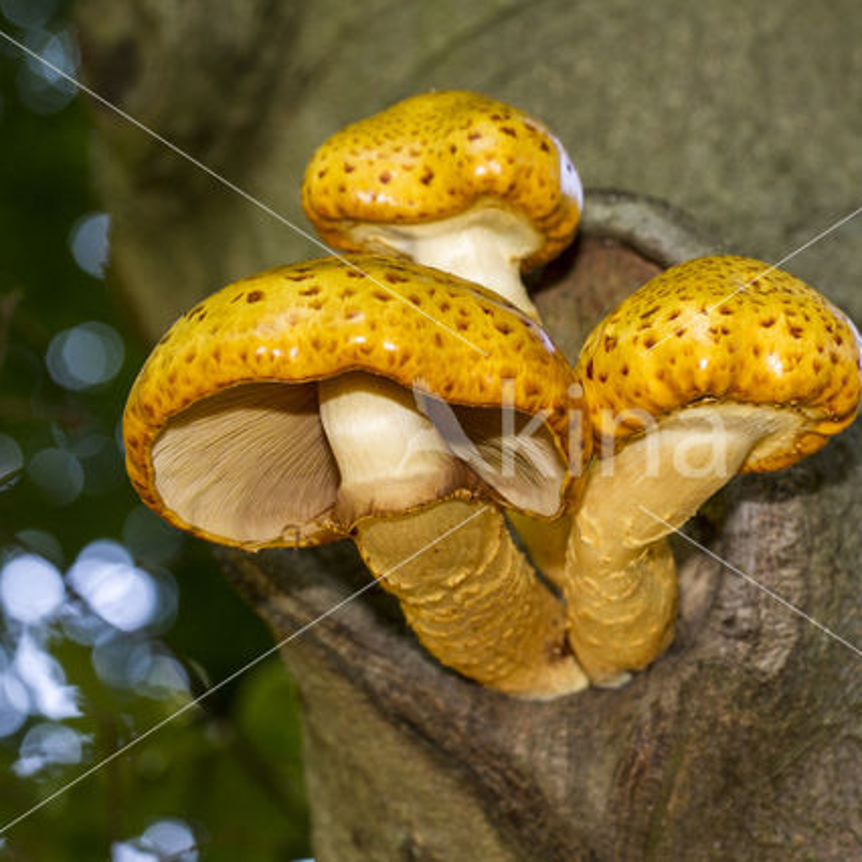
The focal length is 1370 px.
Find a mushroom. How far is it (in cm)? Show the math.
Location: (375, 446)
Endpoints: (177, 324), (585, 680)
Apparent size = √((585 - 177)² + (680 - 324)²) = 541 px
True size ≈ 11.7 cm
Depth = focal length · true size / apparent size = 1370 · 11.7 / 541 = 29.6 cm
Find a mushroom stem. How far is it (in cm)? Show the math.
Location: (456, 567)
Endpoints: (326, 381), (545, 697)
Apparent size = √((545 - 326)² + (697 - 381)²) = 384 px
True size ≈ 8.5 cm
Depth = focal length · true size / apparent size = 1370 · 8.5 / 384 = 30.3 cm
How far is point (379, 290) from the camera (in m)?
0.252
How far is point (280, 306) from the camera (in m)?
0.249
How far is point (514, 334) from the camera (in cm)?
26.2
